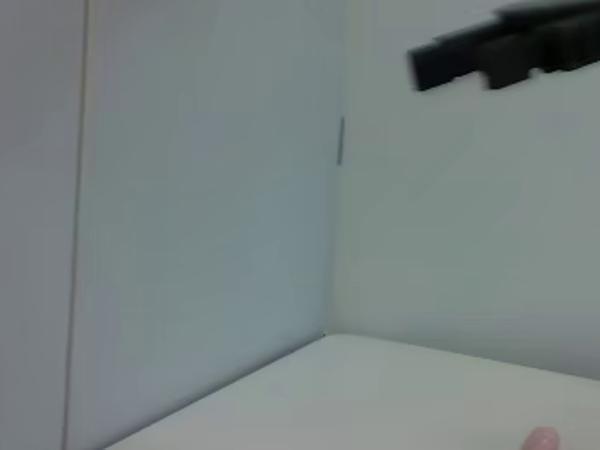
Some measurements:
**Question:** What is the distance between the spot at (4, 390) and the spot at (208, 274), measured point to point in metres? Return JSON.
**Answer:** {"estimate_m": 0.227}

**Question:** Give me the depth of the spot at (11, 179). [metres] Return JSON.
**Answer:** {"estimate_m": 0.590}

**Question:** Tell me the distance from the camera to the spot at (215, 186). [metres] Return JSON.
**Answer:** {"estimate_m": 0.801}

